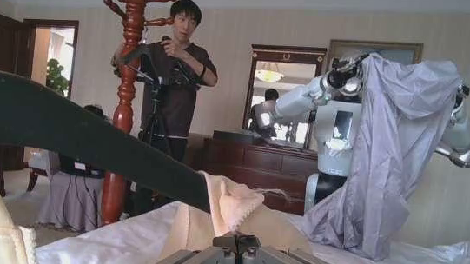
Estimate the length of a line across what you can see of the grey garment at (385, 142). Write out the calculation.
Physical size ≈ 60.4 cm
Edge pixels: (345, 248), (416, 64)
Apparent size = √((416 − 345)² + (248 − 64)²) = 197 px
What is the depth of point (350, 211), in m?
1.111
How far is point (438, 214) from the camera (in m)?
3.072
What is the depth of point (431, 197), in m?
3.089
